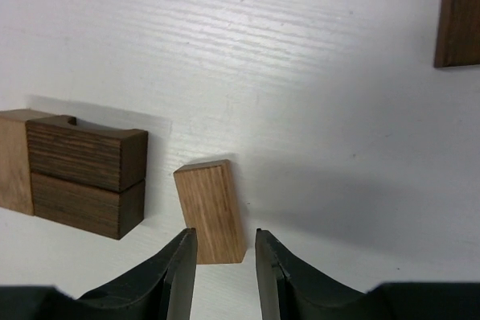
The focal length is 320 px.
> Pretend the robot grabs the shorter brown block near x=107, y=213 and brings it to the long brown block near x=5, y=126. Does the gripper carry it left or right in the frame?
left
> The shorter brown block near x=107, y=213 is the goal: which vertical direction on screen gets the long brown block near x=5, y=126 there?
down
